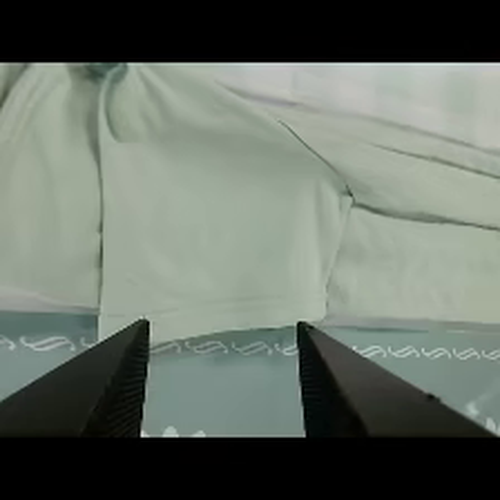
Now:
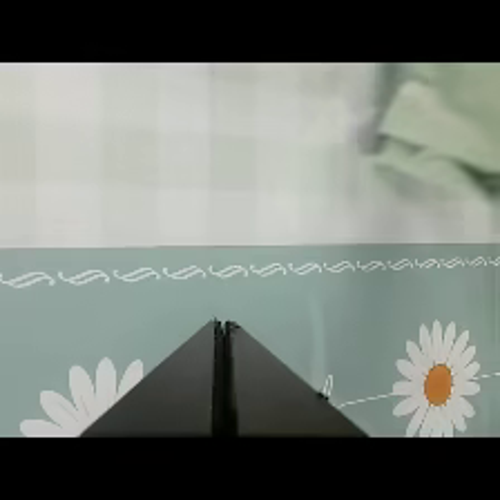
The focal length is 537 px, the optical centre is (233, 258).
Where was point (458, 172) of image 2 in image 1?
out of view
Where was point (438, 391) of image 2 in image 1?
out of view
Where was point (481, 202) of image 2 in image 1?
out of view
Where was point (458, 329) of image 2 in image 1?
out of view
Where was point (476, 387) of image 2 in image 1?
out of view
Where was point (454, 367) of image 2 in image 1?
out of view
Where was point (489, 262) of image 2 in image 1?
out of view
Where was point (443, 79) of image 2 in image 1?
out of view
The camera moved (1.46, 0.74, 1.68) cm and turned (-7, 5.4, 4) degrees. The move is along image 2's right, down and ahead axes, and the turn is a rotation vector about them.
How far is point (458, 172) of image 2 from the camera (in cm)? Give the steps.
Same point in image 1: out of view, so can't triangulate
Depth ≈ 50.0 cm
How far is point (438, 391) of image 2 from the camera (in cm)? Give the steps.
Same point in image 1: out of view, so can't triangulate
Depth ≈ 49.2 cm
